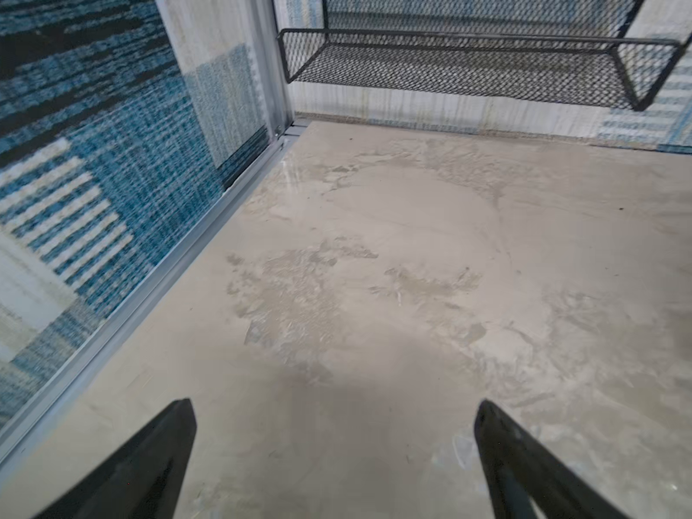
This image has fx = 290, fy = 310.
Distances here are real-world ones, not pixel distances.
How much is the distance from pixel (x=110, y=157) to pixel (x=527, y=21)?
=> My estimate is 16.9 inches.
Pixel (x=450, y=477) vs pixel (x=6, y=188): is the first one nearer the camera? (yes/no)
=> Yes.
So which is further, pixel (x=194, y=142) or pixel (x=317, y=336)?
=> Pixel (x=194, y=142), I'd say.
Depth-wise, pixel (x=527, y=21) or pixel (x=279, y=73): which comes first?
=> It looks like pixel (x=527, y=21) is nearer.
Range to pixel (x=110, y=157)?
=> Depth: 9.9 inches.
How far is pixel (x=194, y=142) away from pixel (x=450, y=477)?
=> approx 15.0 inches
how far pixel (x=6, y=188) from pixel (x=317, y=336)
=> About 9.5 inches.
